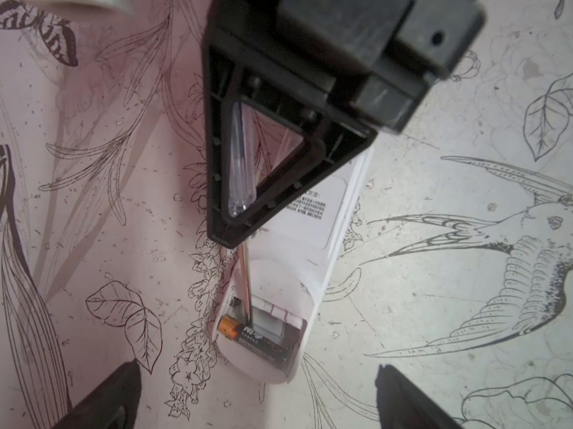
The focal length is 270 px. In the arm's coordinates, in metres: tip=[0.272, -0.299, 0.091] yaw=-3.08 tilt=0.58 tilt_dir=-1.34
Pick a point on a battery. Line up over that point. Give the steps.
Battery: pixel (238, 332)
Where the gripper would land: (266, 329)
Error right in the image ≈ -0.017 m
Error up in the image ≈ 0.000 m
Image right, in the arm's axes = (cos(yaw), sin(yaw)) = (cos(-3.08), sin(-3.08)) = (-0.998, -0.062)
Image up, in the arm's axes = (-sin(yaw), cos(yaw)) = (0.062, -0.998)
Move = error right × image right + error up × image up = -0.017 × (-0.998, -0.062) + 0.000 × (0.062, -0.998) = (0.017, 0.001) m
Target = tip + move = (0.272, -0.299) + (0.017, 0.001) = (0.289, -0.298) m
Distance to move = √(0.017² + 0.001²) = 0.017 m
Lined up already (within 0.02 m)? 0.017 < 0.02, so yes
